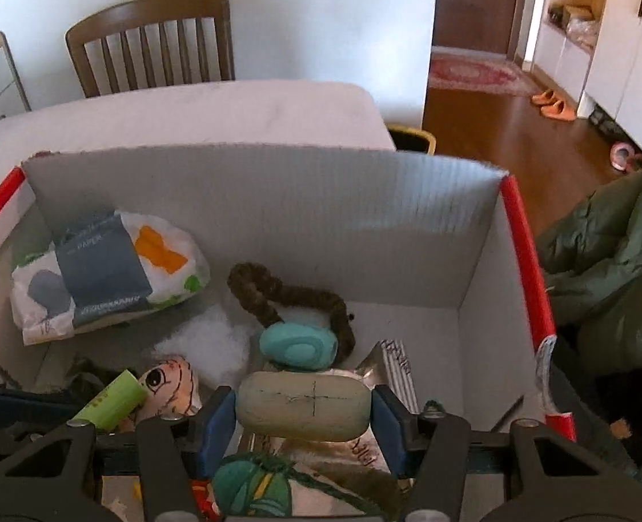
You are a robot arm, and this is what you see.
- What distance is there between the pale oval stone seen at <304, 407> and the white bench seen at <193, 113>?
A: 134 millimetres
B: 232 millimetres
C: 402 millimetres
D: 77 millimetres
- C
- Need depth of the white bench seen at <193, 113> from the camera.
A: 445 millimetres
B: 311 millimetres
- A
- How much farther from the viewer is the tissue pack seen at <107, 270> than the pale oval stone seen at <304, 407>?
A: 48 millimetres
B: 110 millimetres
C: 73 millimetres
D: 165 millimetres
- C
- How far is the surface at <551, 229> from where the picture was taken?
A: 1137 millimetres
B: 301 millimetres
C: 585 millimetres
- C
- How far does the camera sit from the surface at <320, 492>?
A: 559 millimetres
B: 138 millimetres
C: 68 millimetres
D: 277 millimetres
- B
